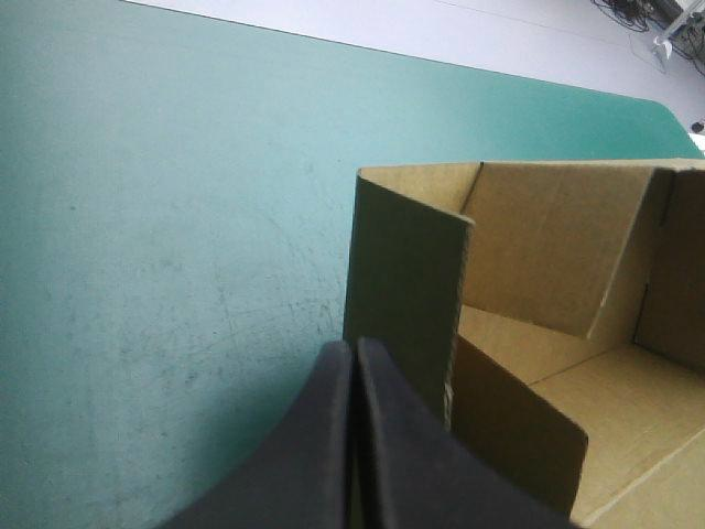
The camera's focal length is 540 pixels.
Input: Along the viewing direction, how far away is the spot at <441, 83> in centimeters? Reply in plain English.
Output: I'd say 67.4 centimetres.
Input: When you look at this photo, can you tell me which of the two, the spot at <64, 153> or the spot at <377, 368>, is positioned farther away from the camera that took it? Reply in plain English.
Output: The spot at <64, 153> sits farther back.
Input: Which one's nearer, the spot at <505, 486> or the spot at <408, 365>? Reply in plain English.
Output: It's the spot at <505, 486>.
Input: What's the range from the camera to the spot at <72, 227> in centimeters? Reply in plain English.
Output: Approximately 36.0 centimetres.
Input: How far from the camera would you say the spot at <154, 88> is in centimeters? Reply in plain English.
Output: Close to 45.8 centimetres.
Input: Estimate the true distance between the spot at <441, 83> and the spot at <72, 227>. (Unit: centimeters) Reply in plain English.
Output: Estimated: 46.8 centimetres.
